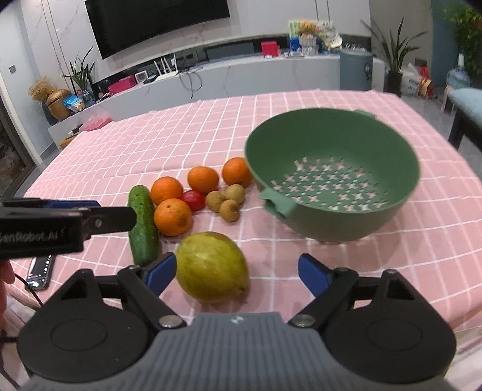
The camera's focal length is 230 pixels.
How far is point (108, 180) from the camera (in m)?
0.39
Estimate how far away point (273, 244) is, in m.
0.24
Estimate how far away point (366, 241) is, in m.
0.22
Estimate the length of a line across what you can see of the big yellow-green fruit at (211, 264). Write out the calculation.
True span ≈ 6.2 cm
Edges: (210, 231), (213, 303)
Apparent span = √((213 - 210)² + (303 - 231)²) = 72 px
